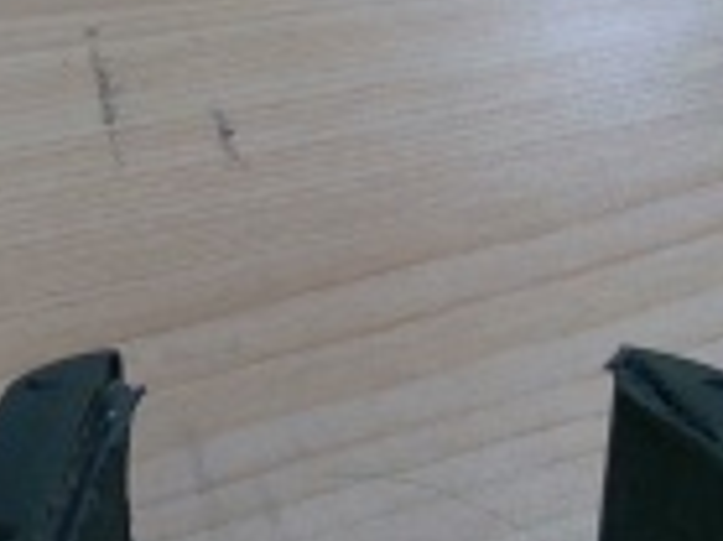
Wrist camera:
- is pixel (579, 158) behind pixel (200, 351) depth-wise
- Yes.
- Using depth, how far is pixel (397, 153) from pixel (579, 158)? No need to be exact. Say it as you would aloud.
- Three centimetres.
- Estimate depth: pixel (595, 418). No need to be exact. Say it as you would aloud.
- Eighteen centimetres.
